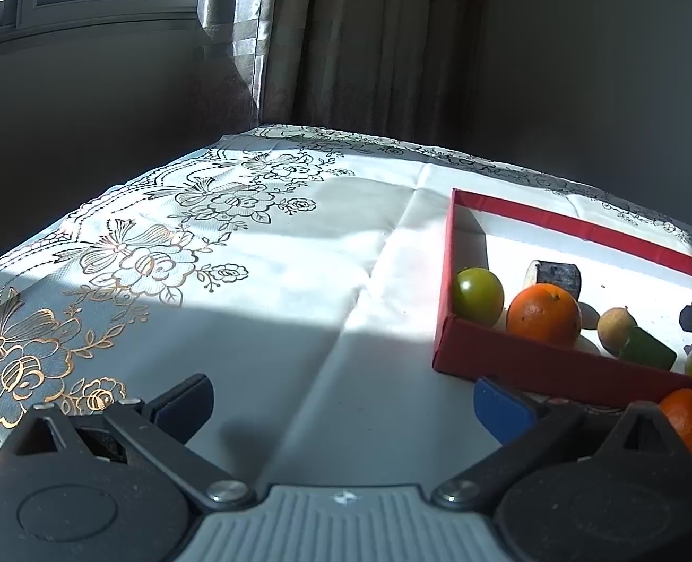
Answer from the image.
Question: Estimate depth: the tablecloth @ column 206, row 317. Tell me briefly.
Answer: Around 20.9 centimeters.

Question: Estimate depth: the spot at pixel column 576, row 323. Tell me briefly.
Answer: Around 18.4 centimeters.

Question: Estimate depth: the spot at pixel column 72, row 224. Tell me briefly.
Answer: Around 28.6 centimeters.

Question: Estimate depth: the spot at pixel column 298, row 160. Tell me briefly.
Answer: Around 46.7 centimeters.

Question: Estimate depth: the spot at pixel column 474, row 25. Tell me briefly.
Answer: Around 104.3 centimeters.

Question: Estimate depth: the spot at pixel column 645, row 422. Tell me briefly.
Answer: Around 7.7 centimeters.

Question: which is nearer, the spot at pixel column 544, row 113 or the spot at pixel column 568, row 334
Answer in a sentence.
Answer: That would be the spot at pixel column 568, row 334.

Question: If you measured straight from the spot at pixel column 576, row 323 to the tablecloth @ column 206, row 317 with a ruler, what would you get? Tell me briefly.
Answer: About 20.1 centimeters.

